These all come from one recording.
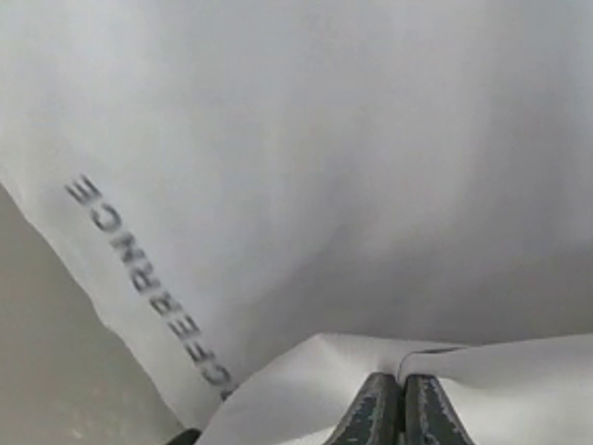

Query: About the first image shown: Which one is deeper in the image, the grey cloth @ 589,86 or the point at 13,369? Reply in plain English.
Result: The point at 13,369, it's more distant.
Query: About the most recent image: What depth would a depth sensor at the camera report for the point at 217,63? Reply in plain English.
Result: Close to 6.9 inches.
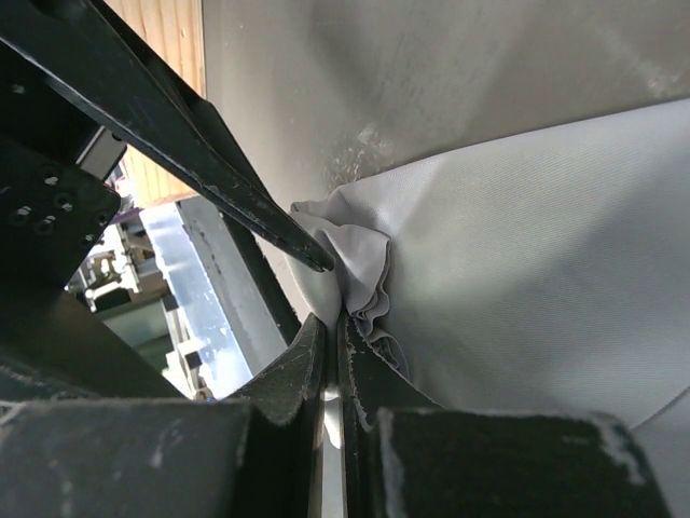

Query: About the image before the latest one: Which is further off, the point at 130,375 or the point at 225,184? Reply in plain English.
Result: The point at 130,375 is deeper.
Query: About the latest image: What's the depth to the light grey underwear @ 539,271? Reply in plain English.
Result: Maybe 3.2 inches.
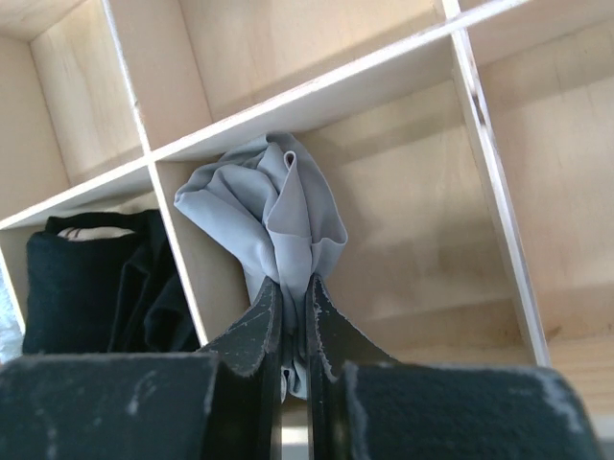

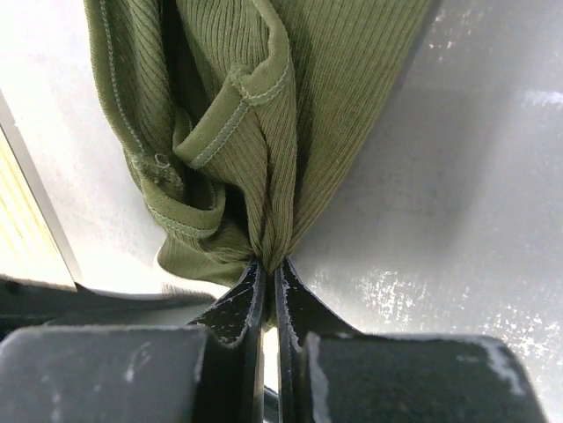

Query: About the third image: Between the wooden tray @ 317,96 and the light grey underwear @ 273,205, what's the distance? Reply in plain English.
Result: Around 1.5 inches.
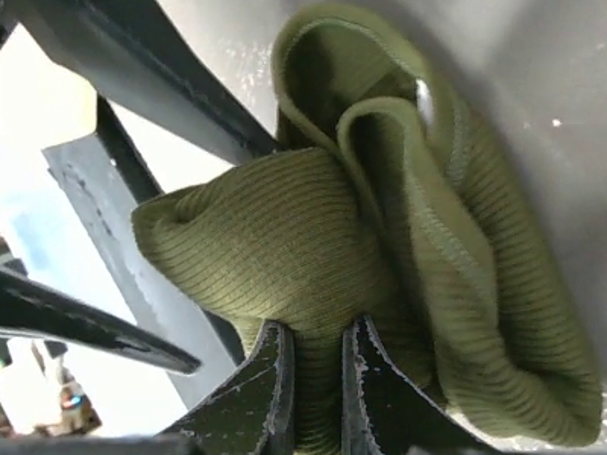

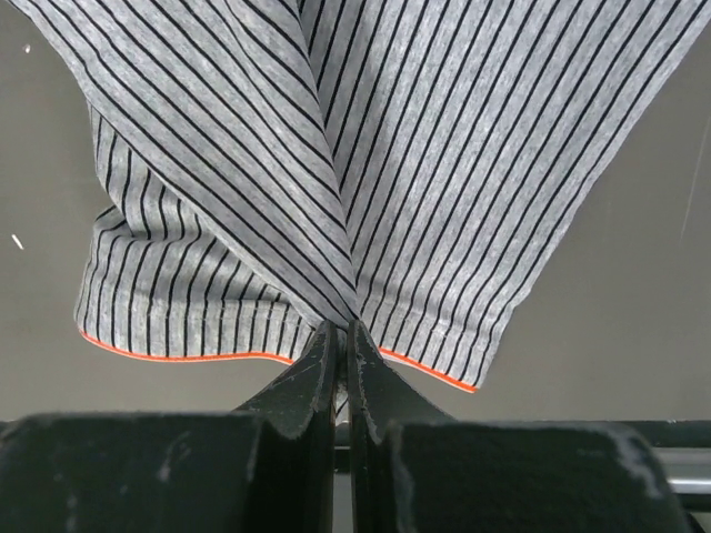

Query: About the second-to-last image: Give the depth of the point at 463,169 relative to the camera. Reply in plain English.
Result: 4.6 inches, roughly.
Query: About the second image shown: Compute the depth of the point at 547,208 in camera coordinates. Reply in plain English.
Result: 3.0 inches, roughly.
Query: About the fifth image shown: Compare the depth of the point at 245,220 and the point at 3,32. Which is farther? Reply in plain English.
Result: The point at 3,32 is farther.
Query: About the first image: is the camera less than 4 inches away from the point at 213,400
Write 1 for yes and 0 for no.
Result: 0
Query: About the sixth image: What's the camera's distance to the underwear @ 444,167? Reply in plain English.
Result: 6.3 inches.
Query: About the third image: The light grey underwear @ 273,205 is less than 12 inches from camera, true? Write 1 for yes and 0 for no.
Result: 1
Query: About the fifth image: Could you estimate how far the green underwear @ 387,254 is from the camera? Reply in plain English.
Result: 5.6 inches or so.
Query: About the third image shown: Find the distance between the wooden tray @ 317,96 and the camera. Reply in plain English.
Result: Its depth is about 4.6 inches.
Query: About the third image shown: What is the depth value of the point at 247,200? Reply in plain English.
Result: 5.6 inches.
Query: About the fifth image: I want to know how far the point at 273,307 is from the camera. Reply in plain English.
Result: I'd say 5.1 inches.
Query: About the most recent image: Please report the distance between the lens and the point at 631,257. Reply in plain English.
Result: The camera is 6.8 inches from the point at 631,257.
